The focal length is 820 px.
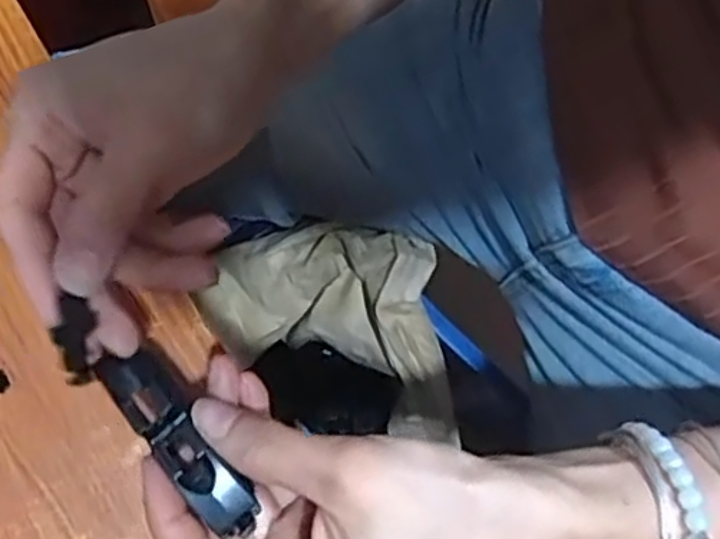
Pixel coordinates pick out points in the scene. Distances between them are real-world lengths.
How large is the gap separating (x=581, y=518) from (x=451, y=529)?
0.164 feet

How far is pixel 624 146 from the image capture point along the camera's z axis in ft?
1.249

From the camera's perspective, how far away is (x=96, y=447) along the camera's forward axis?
12.56 inches

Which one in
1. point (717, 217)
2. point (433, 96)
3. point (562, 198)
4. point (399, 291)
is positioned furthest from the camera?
point (399, 291)

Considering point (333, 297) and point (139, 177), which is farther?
point (333, 297)

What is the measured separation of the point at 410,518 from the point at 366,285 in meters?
0.389

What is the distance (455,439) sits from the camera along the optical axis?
646 mm

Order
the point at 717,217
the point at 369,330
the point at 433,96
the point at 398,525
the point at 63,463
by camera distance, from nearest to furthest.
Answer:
the point at 398,525, the point at 63,463, the point at 717,217, the point at 433,96, the point at 369,330

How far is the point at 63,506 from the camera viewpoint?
31.4cm

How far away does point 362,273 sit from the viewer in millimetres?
628

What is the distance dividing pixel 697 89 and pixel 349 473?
0.232 metres

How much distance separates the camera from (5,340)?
32.3 cm

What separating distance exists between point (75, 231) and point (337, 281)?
429 mm

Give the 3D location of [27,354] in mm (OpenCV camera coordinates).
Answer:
(-133, 34, 323)

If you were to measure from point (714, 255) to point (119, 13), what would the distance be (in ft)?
1.717

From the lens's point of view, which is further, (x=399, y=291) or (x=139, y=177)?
(x=399, y=291)

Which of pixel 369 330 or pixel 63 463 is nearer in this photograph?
pixel 63 463

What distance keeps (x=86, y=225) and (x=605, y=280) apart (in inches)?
10.51

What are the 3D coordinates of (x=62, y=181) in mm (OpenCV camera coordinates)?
(-99, -29, 265)

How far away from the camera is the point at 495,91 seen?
18.00 inches

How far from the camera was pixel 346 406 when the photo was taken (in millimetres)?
733

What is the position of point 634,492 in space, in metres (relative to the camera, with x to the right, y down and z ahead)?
(0.092, 0.075, 0.285)

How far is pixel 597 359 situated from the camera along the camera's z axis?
1.566 feet
